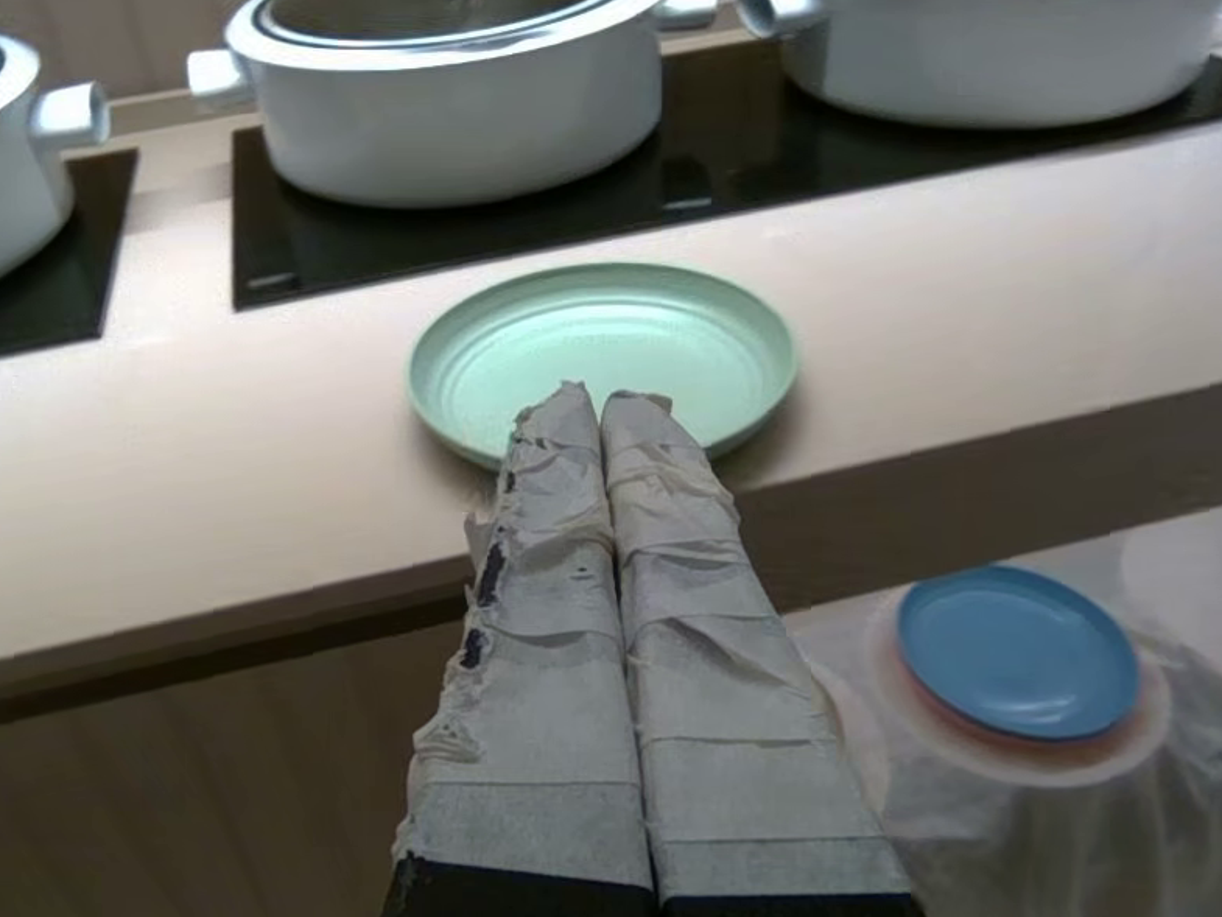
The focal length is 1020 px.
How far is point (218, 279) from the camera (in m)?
0.698
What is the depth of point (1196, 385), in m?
0.498
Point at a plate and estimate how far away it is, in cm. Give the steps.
Position in the image: (606, 343)
Edge pixels: (406, 375), (794, 351)
Span in pixels = √((794 − 406)² + (375 − 351)²) = 389 px
True span ≈ 20.2 cm
Distance from the camera = focal length × true span ÷ span in pixels = 1020 × 20.2 ÷ 389 = 53.0 cm
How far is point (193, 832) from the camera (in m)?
0.511
